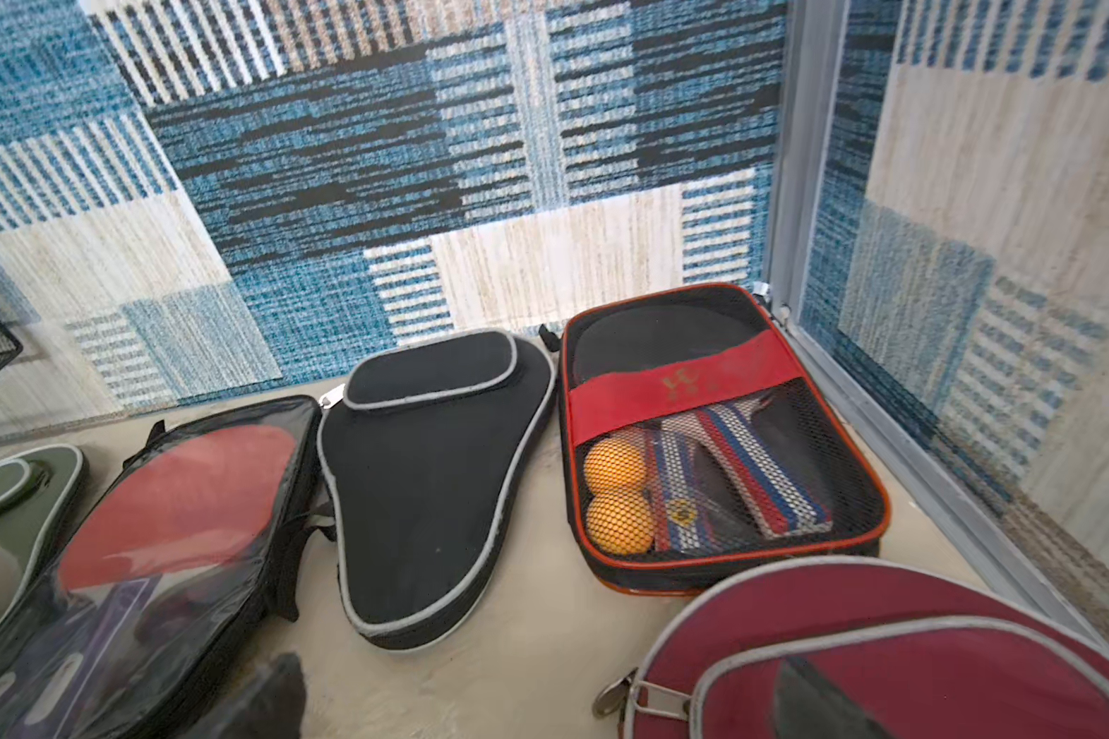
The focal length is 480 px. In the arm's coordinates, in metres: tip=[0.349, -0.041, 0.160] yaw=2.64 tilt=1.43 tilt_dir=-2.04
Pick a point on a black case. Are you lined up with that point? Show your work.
Black case: at (428, 483)
Where the gripper would land if it went straight down: below the image
Gap right in the image ≈ -0.100 m
Gap up in the image ≈ 0.189 m
Image right, in the arm's axes = (cos(yaw), sin(yaw)) = (cos(2.64), sin(2.64)) = (-0.877, 0.481)
Image up, in the arm's axes = (-sin(yaw), cos(yaw)) = (-0.481, -0.877)
Move = gap right × image right + gap up × image up = -0.100 × (-0.877, 0.481) + 0.189 × (-0.481, -0.877) = (-0.003, -0.214) m
Goal = tip + move = (0.349, -0.041) + (-0.003, -0.214) = (0.346, -0.255) m
Length of the move = √((-0.003)² + (-0.214)²) = 0.214 m
Lined up (within 0.02 m)? 0.214 ≥ 0.02, so no
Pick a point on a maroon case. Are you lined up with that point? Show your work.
Maroon case: at (934, 720)
Where the gripper would land if it went straight down: below the image
Gap right in the image ≈ 0.124 m
Gap up in the image ≈ 0.036 m
Image right, in the arm's axes = (cos(yaw), sin(yaw)) = (cos(2.64), sin(2.64)) = (-0.877, 0.481)
Image up, in the arm's axes = (-sin(yaw), cos(yaw)) = (-0.481, -0.877)
Move = gap right × image right + gap up × image up = 0.124 × (-0.877, 0.481) + 0.036 × (-0.481, -0.877) = (-0.126, 0.028) m
Goal = tip + move = (0.349, -0.041) + (-0.126, 0.028) = (0.223, -0.013) m
Length of the move = √((-0.126)² + 0.028²) = 0.129 m
Lined up (within 0.02 m)? 0.129 ≥ 0.02, so no
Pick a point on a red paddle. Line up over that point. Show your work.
Red paddle: at (166, 514)
Where the gripper would land if it went straight down: below the image
Gap right in the image ≈ -0.310 m
Gap up in the image ≈ 0.201 m
Image right, in the arm's axes = (cos(yaw), sin(yaw)) = (cos(2.64), sin(2.64)) = (-0.877, 0.481)
Image up, in the arm's axes = (-sin(yaw), cos(yaw)) = (-0.481, -0.877)
Move = gap right × image right + gap up × image up = -0.310 × (-0.877, 0.481) + 0.201 × (-0.481, -0.877) = (0.175, -0.325) m
Goal = tip + move = (0.349, -0.041) + (0.175, -0.325) = (0.524, -0.366) m
Length of the move = √(0.175² + (-0.325)²) = 0.369 m
Lined up to begin with (within 0.02 m)? 0.369 ≥ 0.02, so no
